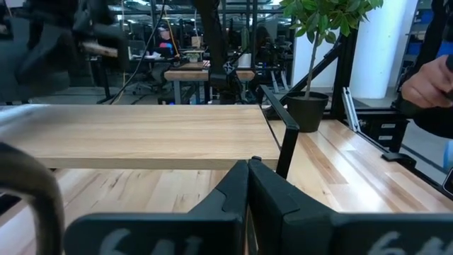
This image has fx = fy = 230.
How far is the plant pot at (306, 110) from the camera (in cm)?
66.1
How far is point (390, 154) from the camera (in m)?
0.51
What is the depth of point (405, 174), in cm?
43.9
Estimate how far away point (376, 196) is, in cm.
37.5
